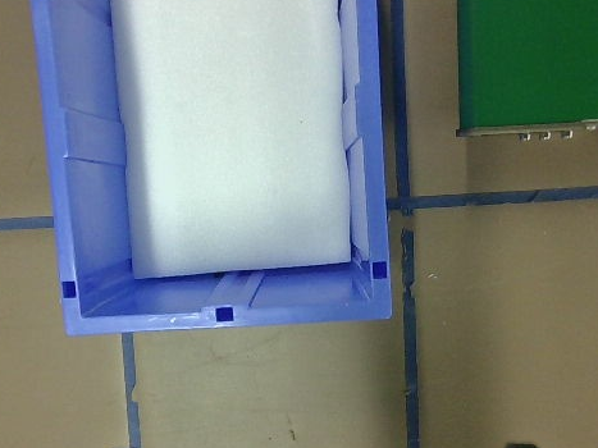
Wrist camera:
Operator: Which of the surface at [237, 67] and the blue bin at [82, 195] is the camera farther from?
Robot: The surface at [237, 67].
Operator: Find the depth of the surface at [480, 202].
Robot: 48.0 cm.
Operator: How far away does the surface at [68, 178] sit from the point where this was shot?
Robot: 35.3 cm.
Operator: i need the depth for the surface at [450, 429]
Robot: 49.4 cm.
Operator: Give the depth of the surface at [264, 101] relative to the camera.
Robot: 44.3 cm.
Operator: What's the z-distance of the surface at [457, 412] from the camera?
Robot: 49.3 cm.
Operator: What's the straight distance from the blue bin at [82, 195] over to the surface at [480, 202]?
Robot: 30.2 cm.
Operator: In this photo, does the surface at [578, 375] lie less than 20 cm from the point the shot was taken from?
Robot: No.
